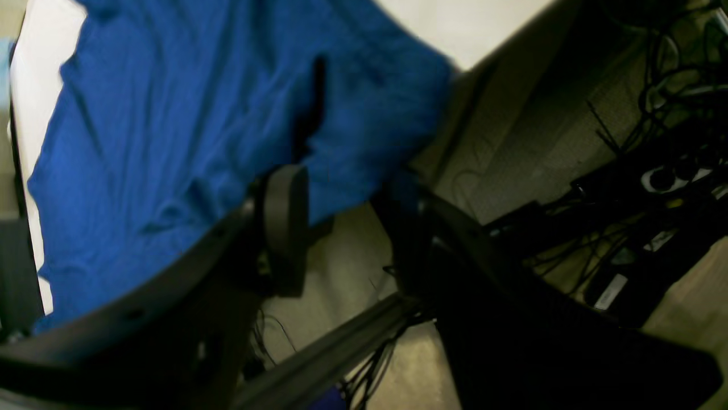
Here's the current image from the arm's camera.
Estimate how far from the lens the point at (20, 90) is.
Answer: approx. 58.4 cm
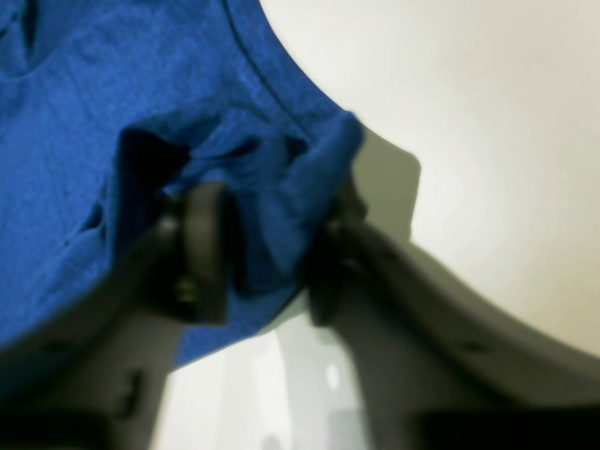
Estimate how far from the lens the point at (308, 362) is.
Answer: approx. 14.0 cm
